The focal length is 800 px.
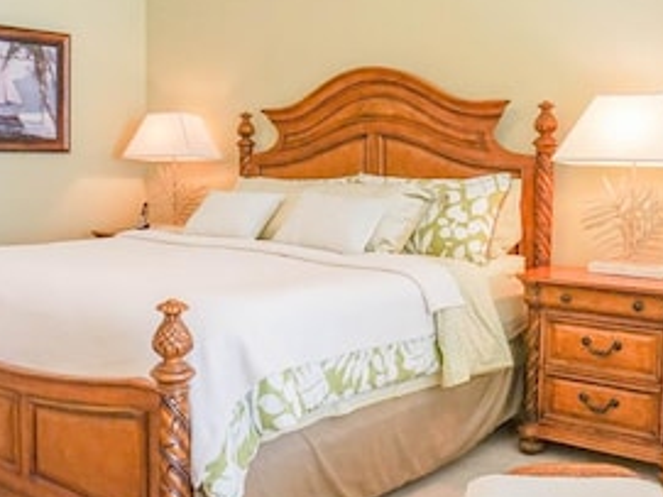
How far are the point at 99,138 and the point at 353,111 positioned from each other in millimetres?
1925

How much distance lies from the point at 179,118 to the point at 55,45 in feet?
3.00

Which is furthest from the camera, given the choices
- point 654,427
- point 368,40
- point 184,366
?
point 368,40

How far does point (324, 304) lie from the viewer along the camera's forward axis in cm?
257

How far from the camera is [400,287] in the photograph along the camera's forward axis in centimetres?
291

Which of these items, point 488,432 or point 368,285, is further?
point 488,432

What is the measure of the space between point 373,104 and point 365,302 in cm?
188

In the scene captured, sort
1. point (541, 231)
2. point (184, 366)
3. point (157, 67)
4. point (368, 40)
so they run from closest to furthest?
1. point (184, 366)
2. point (541, 231)
3. point (368, 40)
4. point (157, 67)

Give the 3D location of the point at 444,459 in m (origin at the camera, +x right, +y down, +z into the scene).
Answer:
(0.44, 0.82, 3.14)

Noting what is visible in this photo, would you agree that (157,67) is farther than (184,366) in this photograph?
Yes

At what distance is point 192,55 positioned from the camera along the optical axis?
17.4ft

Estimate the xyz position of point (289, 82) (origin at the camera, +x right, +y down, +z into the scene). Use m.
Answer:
(-0.25, -1.01, 4.82)

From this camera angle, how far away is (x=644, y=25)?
3.52 metres

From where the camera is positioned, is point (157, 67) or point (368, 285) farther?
point (157, 67)

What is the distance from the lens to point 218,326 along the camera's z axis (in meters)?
2.23

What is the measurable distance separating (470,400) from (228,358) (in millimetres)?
1385

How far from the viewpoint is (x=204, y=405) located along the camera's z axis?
2.14 metres

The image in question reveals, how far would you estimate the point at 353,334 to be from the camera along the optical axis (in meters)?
2.64

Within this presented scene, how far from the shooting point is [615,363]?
10.3ft

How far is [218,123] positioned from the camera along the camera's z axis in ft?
17.1

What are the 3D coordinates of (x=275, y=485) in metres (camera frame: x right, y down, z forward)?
(-0.17, 0.71, 2.41)

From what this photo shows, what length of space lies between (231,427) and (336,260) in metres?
1.15

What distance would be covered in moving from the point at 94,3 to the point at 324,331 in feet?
11.9
